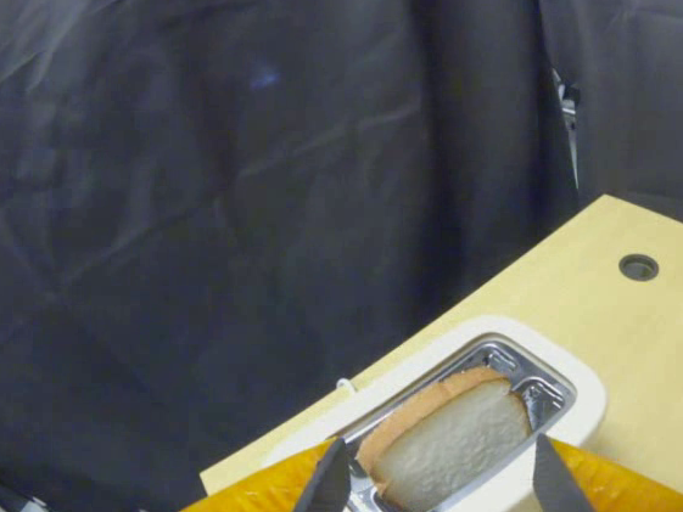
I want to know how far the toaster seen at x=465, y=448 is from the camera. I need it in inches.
Maybe 6.5 in.

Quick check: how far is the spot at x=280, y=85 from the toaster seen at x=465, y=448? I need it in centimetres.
Around 49.5 cm, point to point.

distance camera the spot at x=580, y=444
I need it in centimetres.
Roughly 15.0 cm.

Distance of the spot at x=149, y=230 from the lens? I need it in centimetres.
I'd estimate 49.4 cm.

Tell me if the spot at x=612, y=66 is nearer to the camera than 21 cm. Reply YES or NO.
NO

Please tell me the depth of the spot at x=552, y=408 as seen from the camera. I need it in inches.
The spot at x=552, y=408 sits about 6.9 in away.

